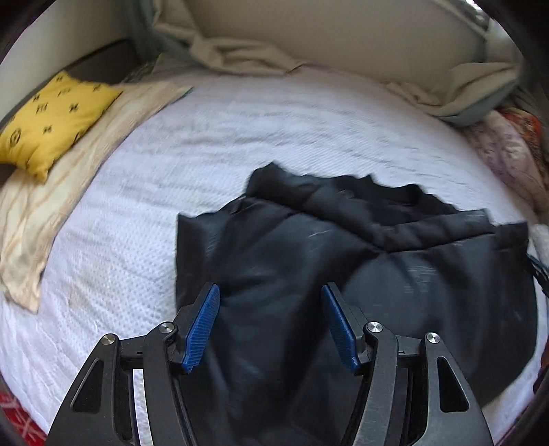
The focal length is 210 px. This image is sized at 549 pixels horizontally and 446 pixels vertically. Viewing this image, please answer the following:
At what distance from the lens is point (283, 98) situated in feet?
1.378

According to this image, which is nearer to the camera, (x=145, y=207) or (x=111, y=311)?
(x=111, y=311)

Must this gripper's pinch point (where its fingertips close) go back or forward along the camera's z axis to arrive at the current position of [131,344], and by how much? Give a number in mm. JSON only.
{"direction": "back", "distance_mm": 66}

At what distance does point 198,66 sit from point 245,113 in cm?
41.8

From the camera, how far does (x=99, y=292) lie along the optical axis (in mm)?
188

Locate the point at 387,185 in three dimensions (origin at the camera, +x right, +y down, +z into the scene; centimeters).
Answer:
(19.3, -7.6, 29.4)

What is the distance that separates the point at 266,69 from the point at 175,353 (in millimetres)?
690

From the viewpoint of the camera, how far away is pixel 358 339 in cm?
6.8

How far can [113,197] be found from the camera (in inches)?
10.54

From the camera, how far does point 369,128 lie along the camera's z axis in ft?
1.245

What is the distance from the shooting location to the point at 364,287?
0.132 meters

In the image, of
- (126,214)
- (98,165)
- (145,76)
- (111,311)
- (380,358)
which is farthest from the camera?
(145,76)

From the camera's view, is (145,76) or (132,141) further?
(145,76)

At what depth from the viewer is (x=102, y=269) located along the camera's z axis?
0.669 ft

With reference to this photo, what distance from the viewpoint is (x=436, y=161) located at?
0.341 m

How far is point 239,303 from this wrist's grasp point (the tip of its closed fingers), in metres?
0.021

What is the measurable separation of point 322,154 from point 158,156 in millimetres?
280

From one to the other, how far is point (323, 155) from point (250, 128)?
0.141 meters

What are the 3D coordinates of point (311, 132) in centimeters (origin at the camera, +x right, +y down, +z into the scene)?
(8.1, -18.3, 35.1)

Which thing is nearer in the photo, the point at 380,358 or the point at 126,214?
the point at 380,358

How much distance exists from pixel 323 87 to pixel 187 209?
0.511m

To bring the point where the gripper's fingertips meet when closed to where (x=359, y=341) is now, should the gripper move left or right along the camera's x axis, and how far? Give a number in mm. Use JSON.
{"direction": "right", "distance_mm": 35}

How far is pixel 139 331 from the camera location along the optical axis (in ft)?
0.564

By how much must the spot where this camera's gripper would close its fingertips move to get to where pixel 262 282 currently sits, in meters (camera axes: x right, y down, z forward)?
(-0.003, -0.003, 0.002)

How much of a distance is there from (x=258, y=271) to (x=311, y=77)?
0.657 metres

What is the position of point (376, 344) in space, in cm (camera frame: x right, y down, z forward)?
(4.1, 4.1, 6.3)

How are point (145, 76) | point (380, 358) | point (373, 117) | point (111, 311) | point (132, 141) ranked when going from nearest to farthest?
point (380, 358)
point (111, 311)
point (132, 141)
point (373, 117)
point (145, 76)
